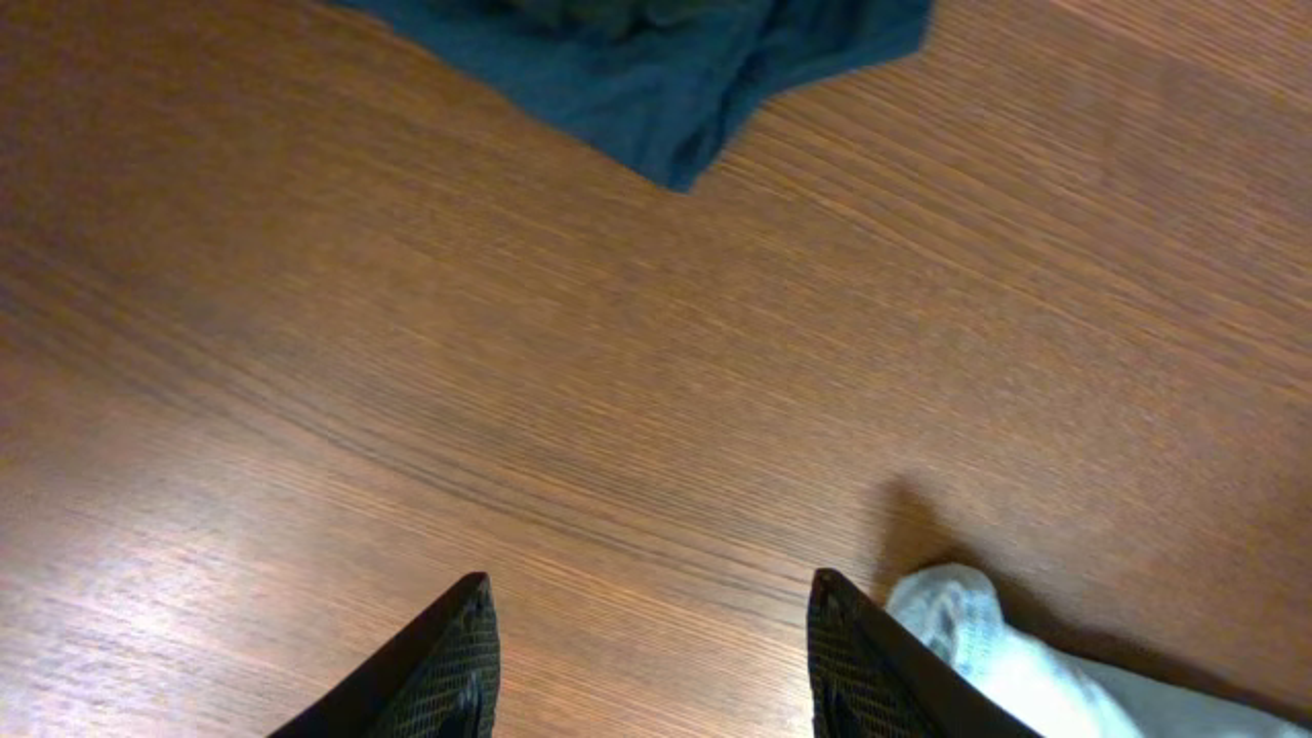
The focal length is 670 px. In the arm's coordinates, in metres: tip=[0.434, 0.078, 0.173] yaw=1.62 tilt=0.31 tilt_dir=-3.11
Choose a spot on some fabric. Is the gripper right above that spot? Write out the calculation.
Fabric: at (648, 74)
Where the gripper would land: (654, 388)
Offset right in the picture ≈ -0.003 m
Offset up in the picture ≈ 0.110 m
Picture right, in the arm's axes = (cos(yaw), sin(yaw)) = (cos(1.62), sin(1.62)) = (-0.049, 0.999)
Picture up, in the arm's axes = (-sin(yaw), cos(yaw)) = (-0.999, -0.049)
Move = offset right × picture right + offset up × picture up = -0.003 × (-0.049, 0.999) + 0.110 × (-0.999, -0.049) = (-0.110, -0.008) m
Target = tip + move = (0.434, 0.078) + (-0.110, -0.008) = (0.324, 0.070) m
Length of the move = √((-0.110)² + (-0.008)²) = 0.110 m
Lined up (within 0.02 m)? 0.110 ≥ 0.02, so no
